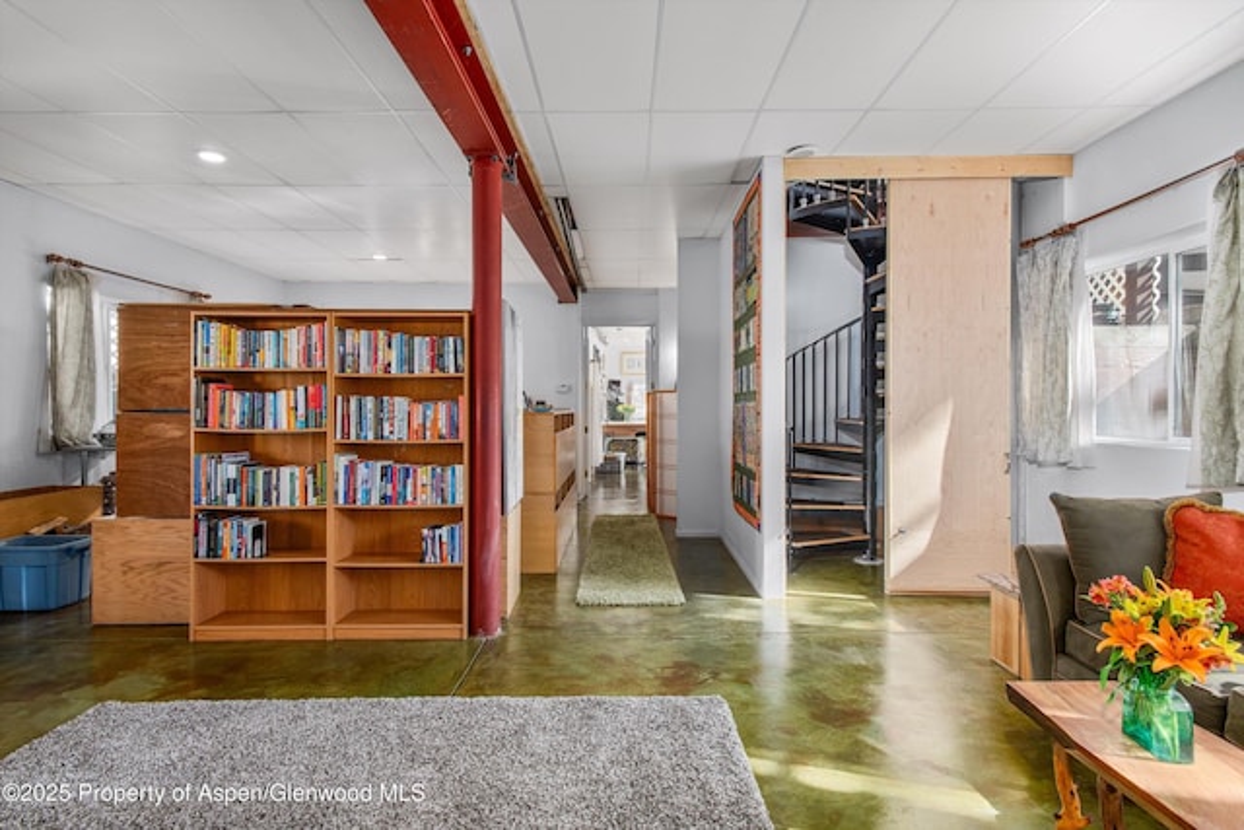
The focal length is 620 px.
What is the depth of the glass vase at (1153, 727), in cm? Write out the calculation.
Endpoints: (1172, 686), (1172, 763)
Physical size ≈ 19.2 cm
Apparent size = 763 - 686 = 77 px
Depth = focal length * physical size / apparent size = 620 * 19.2 / 77 = 154.6 cm
